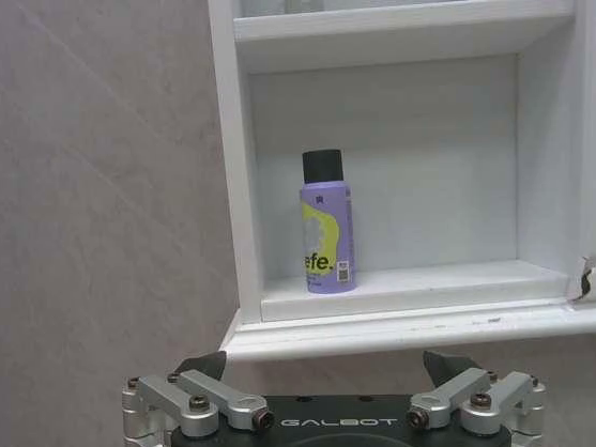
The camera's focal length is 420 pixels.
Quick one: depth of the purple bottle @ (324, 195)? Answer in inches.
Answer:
13.4 inches
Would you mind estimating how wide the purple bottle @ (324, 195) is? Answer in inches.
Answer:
1.5 inches
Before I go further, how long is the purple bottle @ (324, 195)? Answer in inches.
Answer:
4.6 inches
